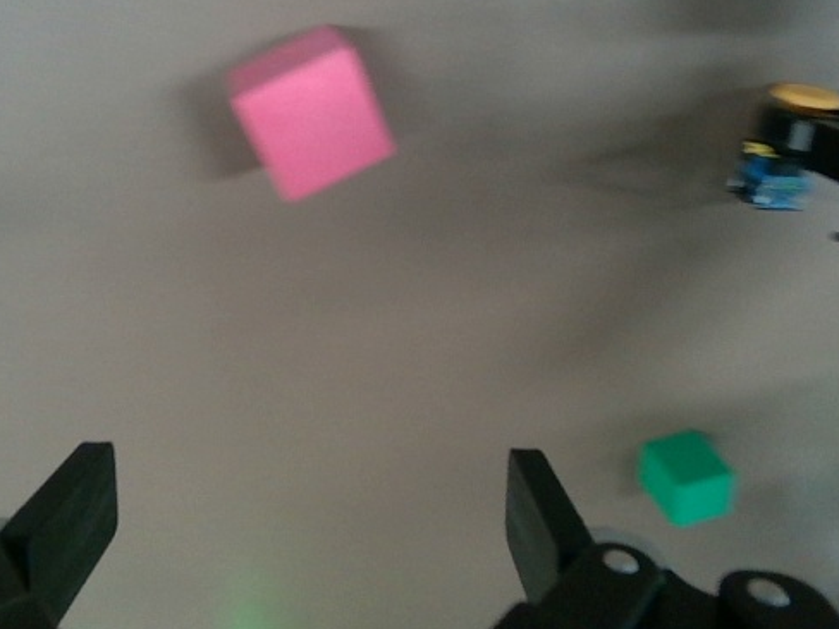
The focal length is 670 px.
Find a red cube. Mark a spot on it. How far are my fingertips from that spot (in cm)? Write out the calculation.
Where the fingertips would meet: pixel (312, 486), depth ≈ 16.4 cm
Red cube: pixel (312, 112), depth ≈ 31.7 cm
Forward = object depth − fingertip depth = 31.7 − 16.4 = 15.3 cm
Right of the fingertips ≈ -1.0 cm
Down from the fingertips ≈ -12.0 cm
Distance = √(forward² + right² + down²) = √(15.3² + (-1.0)² + (-12.0)²) = 19.5 cm
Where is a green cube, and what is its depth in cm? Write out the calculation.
Pixel: (688, 475)
Opposite edges: (654, 501), (719, 453)
Apparent size = √((719 − 654)² + (501 − 453)²) = 81 px
True size ≈ 6.7 cm
Depth = focal length × true size / apparent size = 670 × 6.7 / 81 = 55.4 cm
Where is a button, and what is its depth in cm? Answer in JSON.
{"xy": [810, 97], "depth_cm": 41.8}
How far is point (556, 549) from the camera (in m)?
0.114
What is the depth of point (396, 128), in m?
0.390
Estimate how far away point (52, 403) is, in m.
0.425
